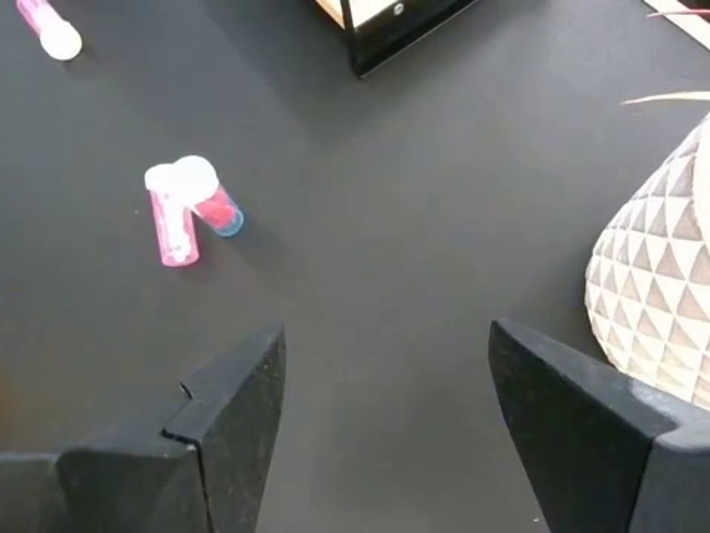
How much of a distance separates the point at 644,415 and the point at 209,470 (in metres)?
0.058

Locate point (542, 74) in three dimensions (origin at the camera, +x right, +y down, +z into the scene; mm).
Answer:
(127, -130, 326)

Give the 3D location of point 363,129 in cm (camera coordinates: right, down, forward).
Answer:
(0.6, -9.3, 32.9)

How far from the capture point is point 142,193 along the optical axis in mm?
334

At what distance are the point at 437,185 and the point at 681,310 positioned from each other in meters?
0.162

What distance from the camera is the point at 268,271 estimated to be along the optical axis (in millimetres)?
305

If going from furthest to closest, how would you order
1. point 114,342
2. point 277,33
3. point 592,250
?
point 277,33 → point 114,342 → point 592,250

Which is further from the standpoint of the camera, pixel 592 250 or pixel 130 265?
pixel 130 265

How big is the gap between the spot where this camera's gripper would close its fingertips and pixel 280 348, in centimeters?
2.7

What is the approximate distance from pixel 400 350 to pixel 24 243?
270mm

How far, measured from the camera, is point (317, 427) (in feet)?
0.890

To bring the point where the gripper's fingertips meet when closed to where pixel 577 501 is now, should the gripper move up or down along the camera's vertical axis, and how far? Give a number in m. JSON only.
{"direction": "down", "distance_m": 0.018}

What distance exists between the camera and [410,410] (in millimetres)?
269

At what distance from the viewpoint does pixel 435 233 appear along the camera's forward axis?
30.0cm

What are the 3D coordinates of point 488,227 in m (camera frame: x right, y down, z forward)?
(0.082, -0.024, 0.297)

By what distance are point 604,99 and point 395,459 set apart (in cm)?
26.2

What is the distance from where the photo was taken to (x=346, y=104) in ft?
1.106

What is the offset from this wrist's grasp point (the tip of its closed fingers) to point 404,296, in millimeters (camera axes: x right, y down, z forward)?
(19, 0, 180)

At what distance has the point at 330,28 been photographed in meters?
0.360

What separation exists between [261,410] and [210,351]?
0.221 metres

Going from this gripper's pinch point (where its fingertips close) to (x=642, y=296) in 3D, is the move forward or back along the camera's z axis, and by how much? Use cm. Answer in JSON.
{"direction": "forward", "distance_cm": 9.5}

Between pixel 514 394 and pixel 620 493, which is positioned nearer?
pixel 620 493

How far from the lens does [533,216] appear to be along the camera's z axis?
296 mm

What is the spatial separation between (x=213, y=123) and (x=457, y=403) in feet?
0.824

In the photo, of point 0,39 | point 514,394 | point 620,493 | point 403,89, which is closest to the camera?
point 620,493

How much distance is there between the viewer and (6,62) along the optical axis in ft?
1.278
